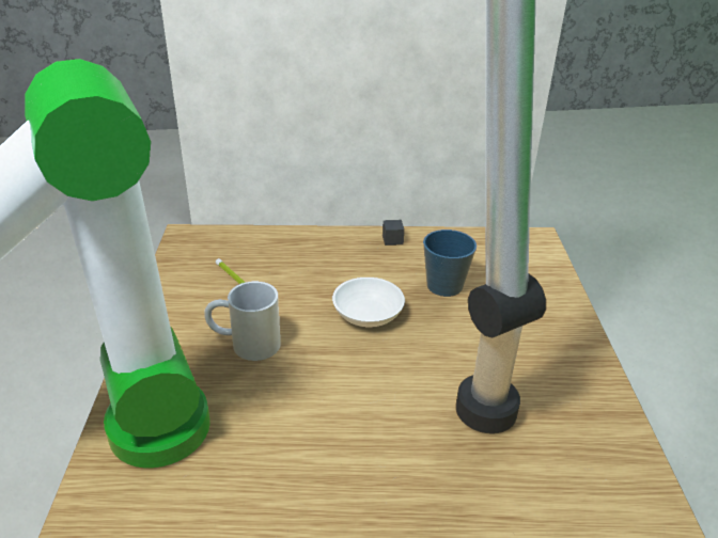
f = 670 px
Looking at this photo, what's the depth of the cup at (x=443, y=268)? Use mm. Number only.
1009
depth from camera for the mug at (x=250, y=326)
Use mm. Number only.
883
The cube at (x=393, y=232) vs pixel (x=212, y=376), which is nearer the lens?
pixel (x=212, y=376)
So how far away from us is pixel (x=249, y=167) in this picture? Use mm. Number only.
1378
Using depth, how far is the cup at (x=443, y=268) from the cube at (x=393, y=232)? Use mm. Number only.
167
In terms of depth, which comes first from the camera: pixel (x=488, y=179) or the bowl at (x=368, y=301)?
pixel (x=488, y=179)
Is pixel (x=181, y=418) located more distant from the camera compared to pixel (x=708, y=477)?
nope
